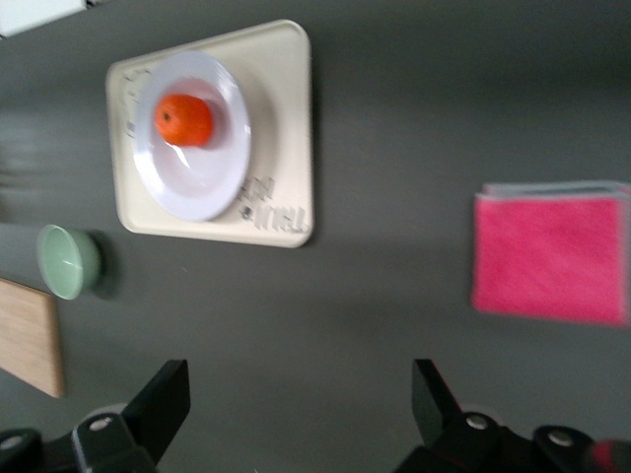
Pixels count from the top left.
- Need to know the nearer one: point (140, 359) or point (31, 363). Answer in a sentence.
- From the camera's viewpoint, the closer of point (140, 359) and point (31, 363) is point (140, 359).
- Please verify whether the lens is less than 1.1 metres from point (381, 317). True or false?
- True
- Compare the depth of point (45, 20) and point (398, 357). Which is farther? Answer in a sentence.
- Checking point (45, 20) against point (398, 357), the farther from the camera turns out to be point (45, 20).
